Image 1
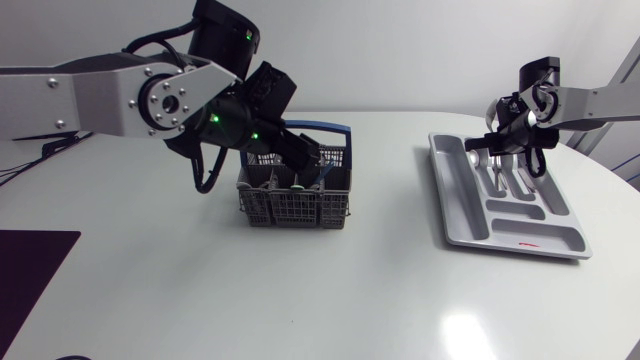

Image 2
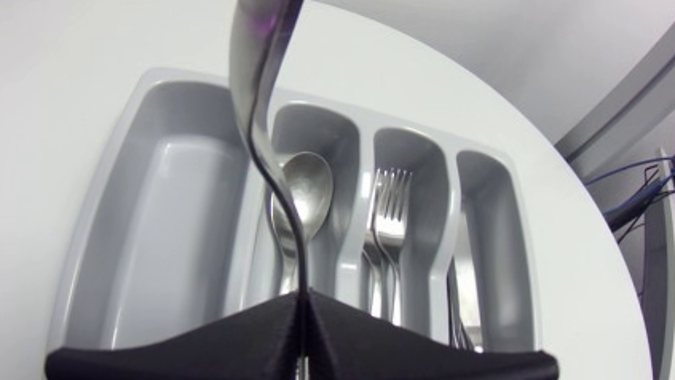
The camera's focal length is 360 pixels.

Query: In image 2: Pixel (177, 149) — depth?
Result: I'd say 24.6 centimeters.
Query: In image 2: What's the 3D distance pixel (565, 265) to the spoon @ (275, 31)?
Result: approx 38.1 centimeters
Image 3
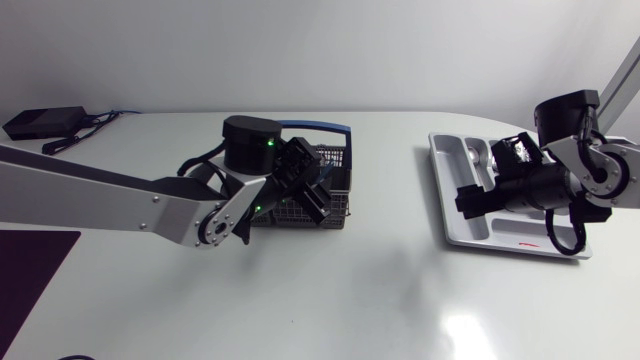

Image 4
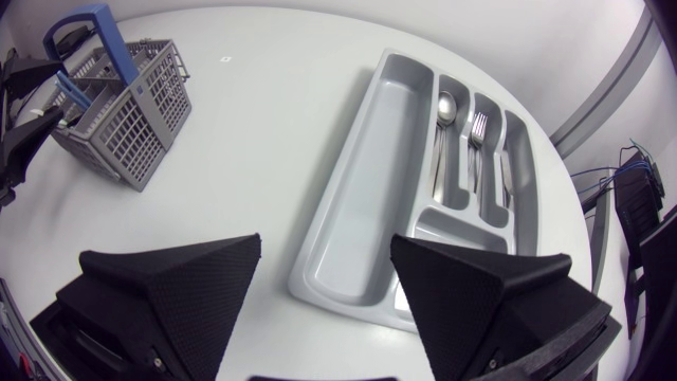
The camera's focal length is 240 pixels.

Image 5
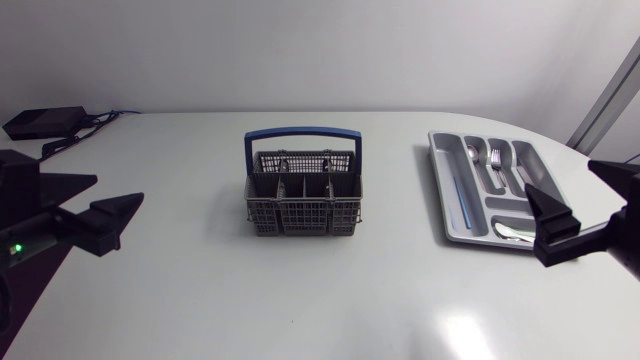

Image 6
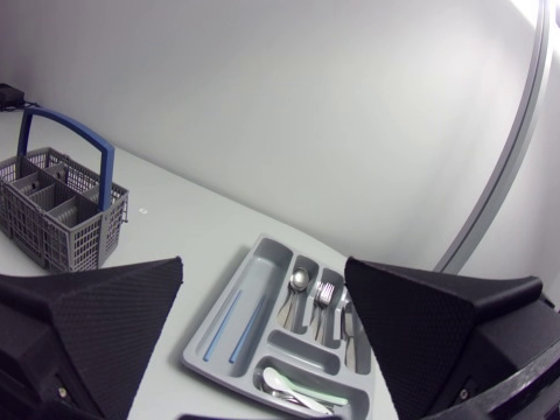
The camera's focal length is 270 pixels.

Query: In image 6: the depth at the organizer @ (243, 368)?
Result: Estimated at 31.3 centimeters.
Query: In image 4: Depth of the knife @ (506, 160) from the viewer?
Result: Roughly 32.3 centimeters.
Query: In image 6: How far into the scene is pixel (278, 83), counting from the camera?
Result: The depth is 68.6 centimeters.
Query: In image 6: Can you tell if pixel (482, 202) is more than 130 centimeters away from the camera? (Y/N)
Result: N
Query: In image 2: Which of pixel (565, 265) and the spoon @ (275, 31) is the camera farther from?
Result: Pixel (565, 265) lies farther out.
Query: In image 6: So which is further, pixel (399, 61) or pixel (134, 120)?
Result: pixel (134, 120)
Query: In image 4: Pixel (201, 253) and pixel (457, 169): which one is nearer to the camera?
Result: Should be pixel (201, 253).
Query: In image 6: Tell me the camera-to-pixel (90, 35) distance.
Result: 60.9 centimeters, roughly.
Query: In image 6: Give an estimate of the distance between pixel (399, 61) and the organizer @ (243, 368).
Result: Around 83.0 centimeters, point to point.
